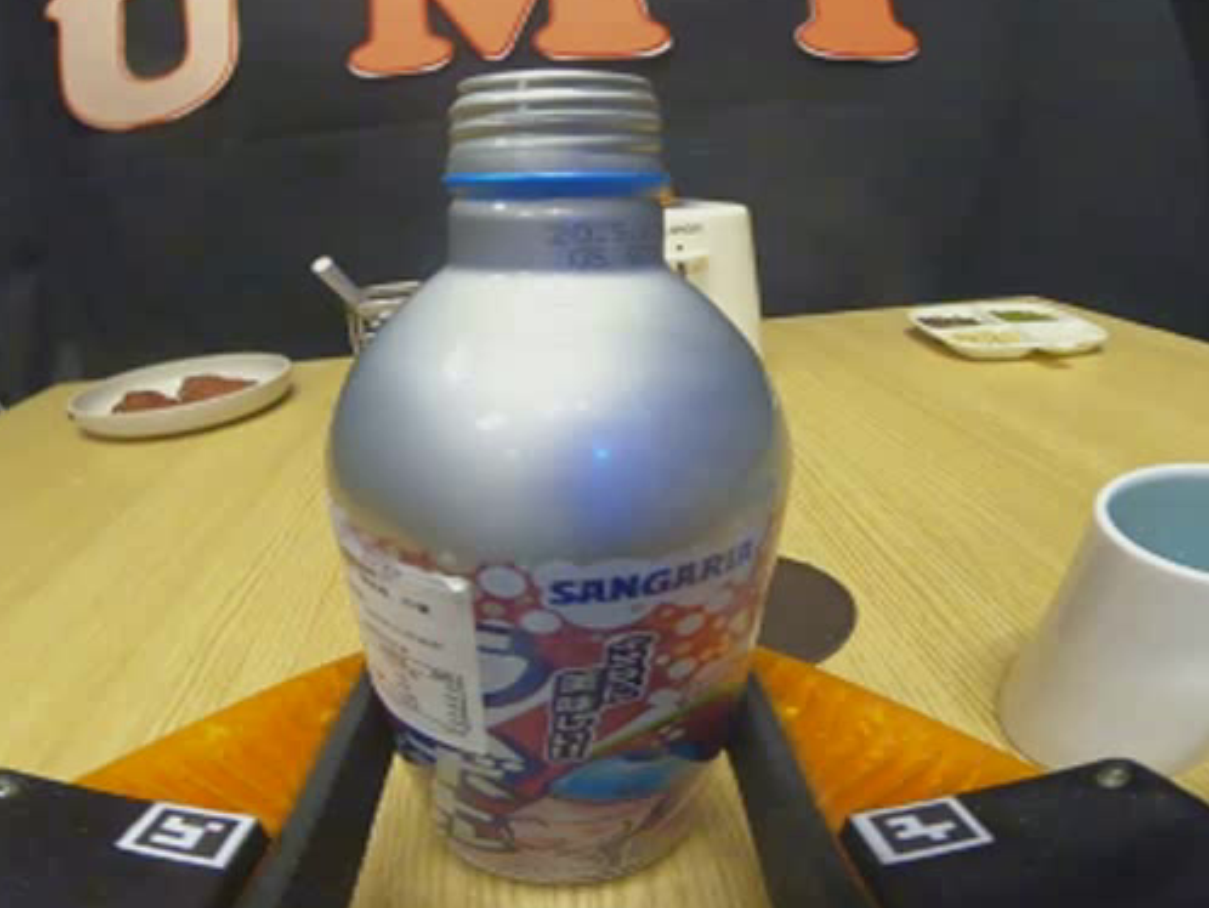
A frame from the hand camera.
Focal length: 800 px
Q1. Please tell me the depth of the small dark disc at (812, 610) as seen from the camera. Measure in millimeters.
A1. Somewhere near 237 mm.

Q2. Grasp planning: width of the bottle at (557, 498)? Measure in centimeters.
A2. That'd be about 5.8 cm.

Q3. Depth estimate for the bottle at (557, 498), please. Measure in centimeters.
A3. It's 8.6 cm away.

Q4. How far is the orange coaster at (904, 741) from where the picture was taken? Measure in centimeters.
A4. Roughly 9.5 cm.

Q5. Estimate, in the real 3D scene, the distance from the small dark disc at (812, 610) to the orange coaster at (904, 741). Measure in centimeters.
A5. About 14.9 cm, straight-line.

